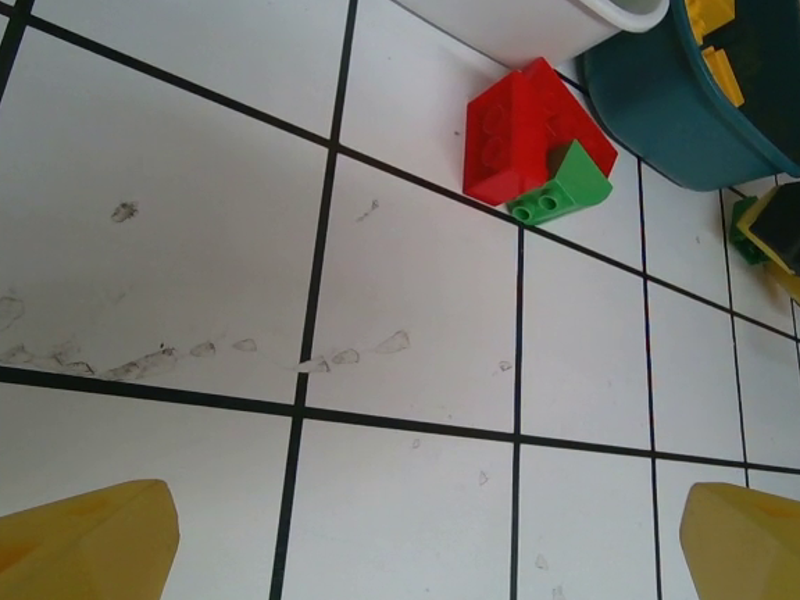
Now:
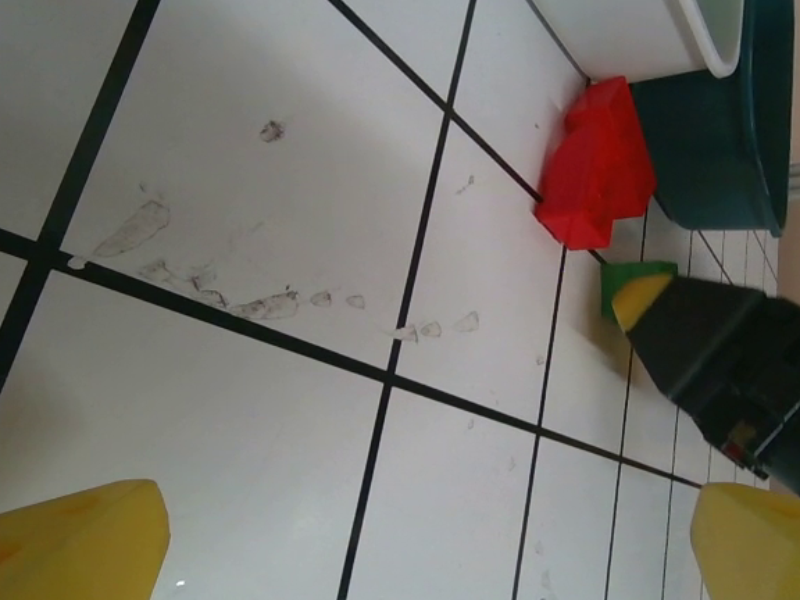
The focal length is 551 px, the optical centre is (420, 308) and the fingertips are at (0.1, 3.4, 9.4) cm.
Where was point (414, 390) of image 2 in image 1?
[333, 419]
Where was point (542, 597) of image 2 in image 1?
out of view
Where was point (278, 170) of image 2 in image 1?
[137, 244]
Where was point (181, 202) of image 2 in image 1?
[33, 292]
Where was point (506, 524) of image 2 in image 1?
[486, 540]
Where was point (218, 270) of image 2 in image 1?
[82, 343]
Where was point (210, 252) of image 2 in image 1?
[71, 329]
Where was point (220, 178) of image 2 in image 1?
[72, 264]
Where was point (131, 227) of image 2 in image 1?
out of view
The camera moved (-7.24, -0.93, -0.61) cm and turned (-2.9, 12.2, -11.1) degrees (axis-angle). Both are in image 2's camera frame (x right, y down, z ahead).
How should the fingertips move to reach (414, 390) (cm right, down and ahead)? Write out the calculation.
In image 1: (333, 419)
Lens distortion: small
Without the rotation = (333, 419) rotated by (2.9, -12.2, 11.1) degrees = (190, 365)
Shift in x = 190 - 414 = -224 px
Pixels from centre = 190 - 420 = -230 px
Depth = (focal length * move right - pixels from centre * move ahead) / shift = (551 * (-7.24) - (-230) * (-0.61)) / (-224) = (-3989.24 - 140.3) / (-224) = -4129.54 / (-224) = 18.4 cm
Right of the camera = (x - centre x) * depth / focal length = (414 - 420) * 18.4 / 551 = -0.2 cm
Down from the camera = (y - centre y) * depth / focal length = (390 - 308) * 18.4 / 551 = 2.7 cm
From the fingertips = (right, down, depth) - fingertips = (-0.2, 2.7, 18.4) - (0.1, 3.4, 9.4) = (-0.3, -0.7, 9.0) cm
Between the fingers? no
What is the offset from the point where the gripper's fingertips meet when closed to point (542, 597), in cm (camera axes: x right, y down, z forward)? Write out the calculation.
In image 1: out of view, so can't triangulate
Depth ≈ 24.5 cm
Right of the camera ≈ 5.5 cm
Down from the camera ≈ 13.0 cm
From the fingertips = (right, down, depth) - fingertips = (5.5, 13.0, 24.5) - (0.1, 3.4, 9.4) = (5.4, 9.6, 15.1) cm
Between the fingers? no
